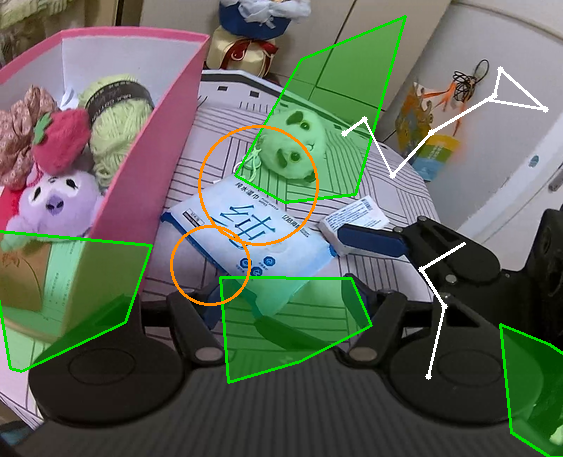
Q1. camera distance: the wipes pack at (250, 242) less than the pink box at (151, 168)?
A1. nope

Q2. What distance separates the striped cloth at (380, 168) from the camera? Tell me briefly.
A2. 38.8cm from the camera.

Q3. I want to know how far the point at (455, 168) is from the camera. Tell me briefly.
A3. Depth: 64.2cm.

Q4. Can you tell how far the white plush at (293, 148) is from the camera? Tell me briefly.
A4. The white plush at (293, 148) sits about 24.8cm away.

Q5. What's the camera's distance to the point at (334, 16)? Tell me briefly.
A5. Approximately 70.1cm.

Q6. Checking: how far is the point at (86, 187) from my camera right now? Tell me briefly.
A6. 15.7cm or so.

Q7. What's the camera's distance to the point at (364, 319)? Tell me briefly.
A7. I'd say 10.7cm.

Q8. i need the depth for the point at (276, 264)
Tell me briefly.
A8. Roughly 17.7cm.

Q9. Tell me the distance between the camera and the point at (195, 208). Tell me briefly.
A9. Roughly 20.3cm.

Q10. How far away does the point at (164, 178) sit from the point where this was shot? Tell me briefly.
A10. Estimated at 19.5cm.

